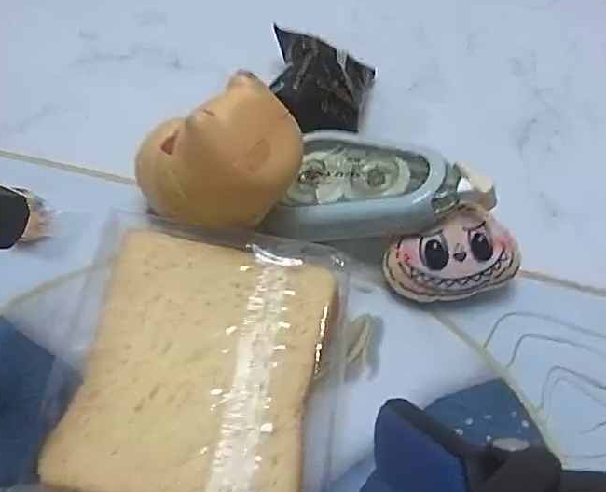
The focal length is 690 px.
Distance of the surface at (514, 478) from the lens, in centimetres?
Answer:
8.7
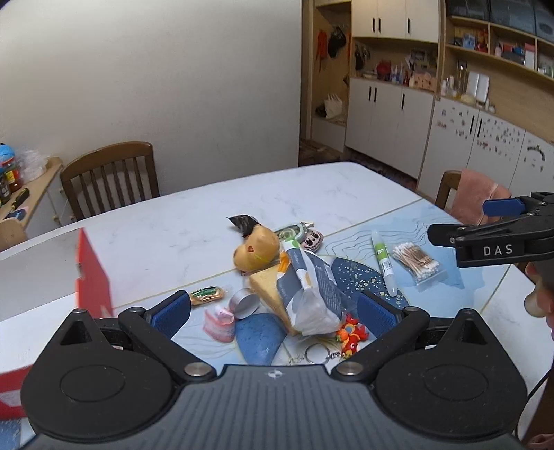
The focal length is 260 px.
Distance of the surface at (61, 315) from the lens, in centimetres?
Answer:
28.7
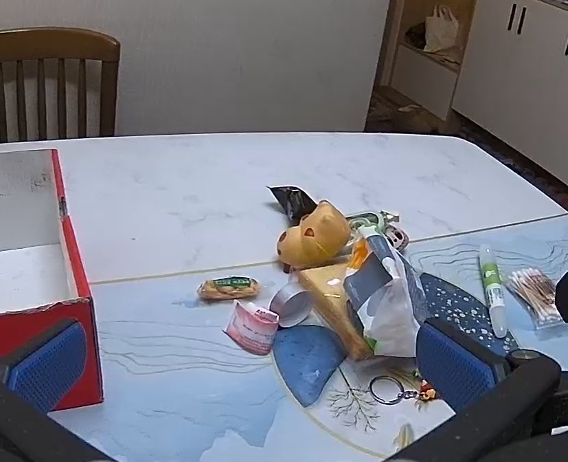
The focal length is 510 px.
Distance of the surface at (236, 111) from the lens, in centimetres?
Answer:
148.6
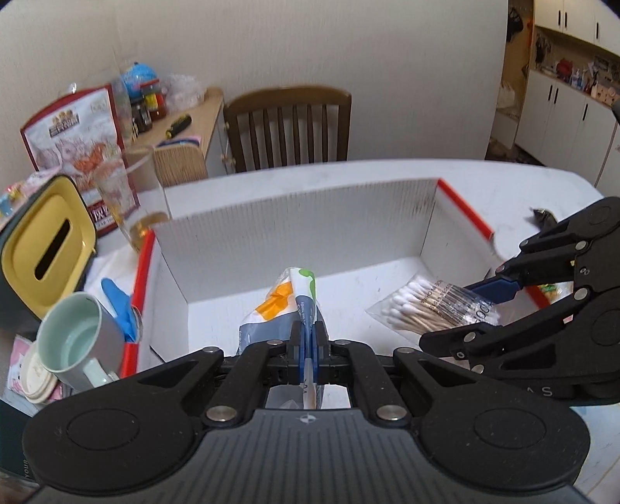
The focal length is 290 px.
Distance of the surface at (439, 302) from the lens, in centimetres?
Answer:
17.3
